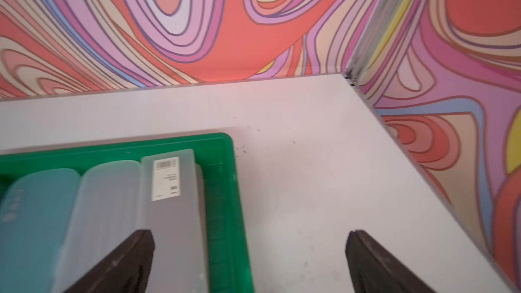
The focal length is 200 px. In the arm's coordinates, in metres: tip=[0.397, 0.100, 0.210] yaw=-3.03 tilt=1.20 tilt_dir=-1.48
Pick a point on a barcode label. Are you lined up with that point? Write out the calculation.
Barcode label: at (166, 179)
Where the gripper would land if it went straight down: (248, 285)
Error right in the image: about -0.114 m
Error up in the image: about 0.107 m
Image right, in the arm's axes = (cos(yaw), sin(yaw)) = (cos(-3.03), sin(-3.03)) = (-0.994, -0.111)
Image up, in the arm's axes = (-sin(yaw), cos(yaw)) = (0.111, -0.994)
Move = error right * image right + error up * image up = -0.114 * (-0.994, -0.111) + 0.107 * (0.111, -0.994) = (0.125, -0.094) m
Goal = tip + move = (0.397, 0.100) + (0.125, -0.094) = (0.522, 0.006) m
Distance to move = sqrt(0.125^2 + (-0.094)^2) = 0.156 m
Lined up (within 0.02 m)? 0.156 >= 0.02, so no
